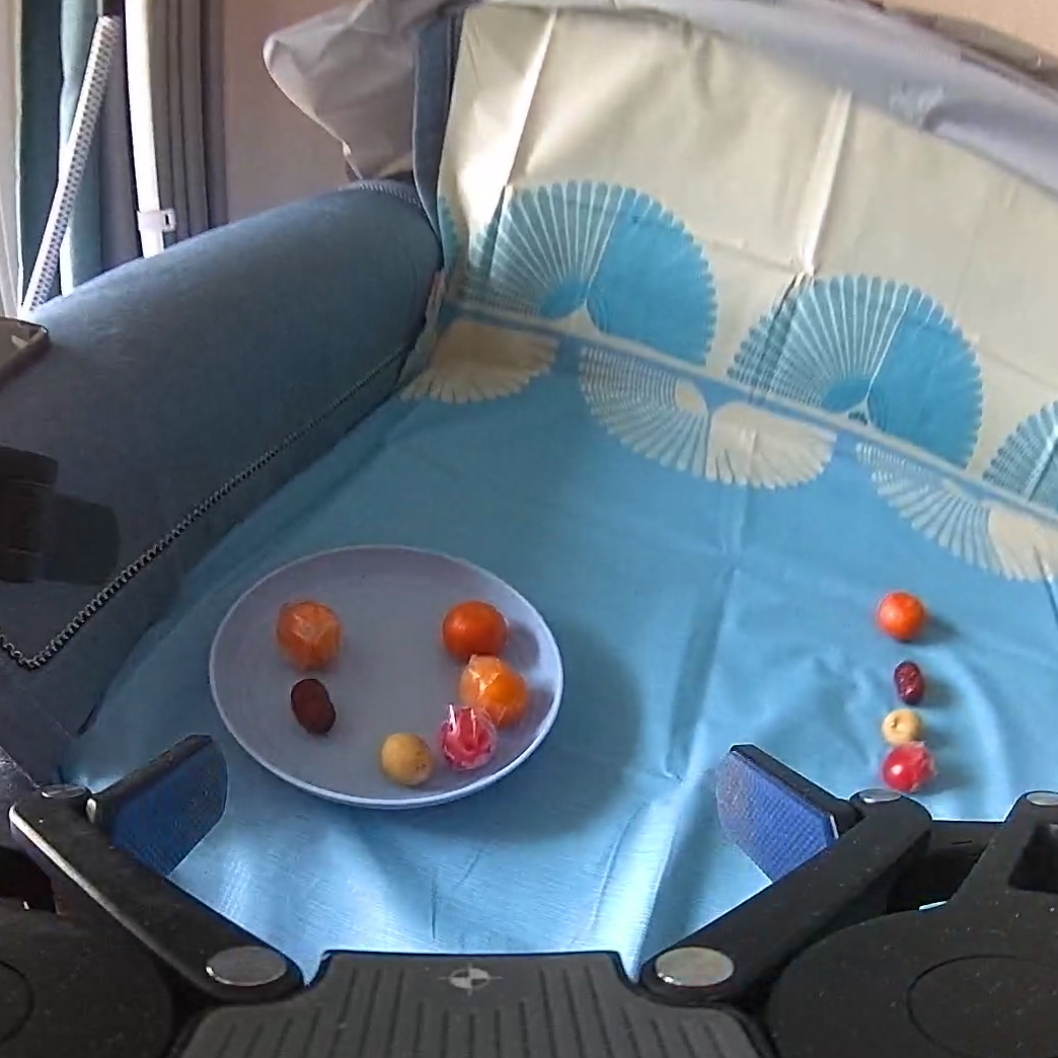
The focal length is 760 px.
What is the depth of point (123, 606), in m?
0.408
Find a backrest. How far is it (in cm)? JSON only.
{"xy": [784, 225], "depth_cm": 62.6}
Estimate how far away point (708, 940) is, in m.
0.062
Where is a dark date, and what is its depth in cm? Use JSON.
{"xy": [310, 703], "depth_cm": 38.7}
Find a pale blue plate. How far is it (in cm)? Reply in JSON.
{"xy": [247, 681], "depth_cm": 40.0}
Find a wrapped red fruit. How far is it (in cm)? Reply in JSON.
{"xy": [470, 737], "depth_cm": 37.2}
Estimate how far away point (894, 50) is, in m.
0.492
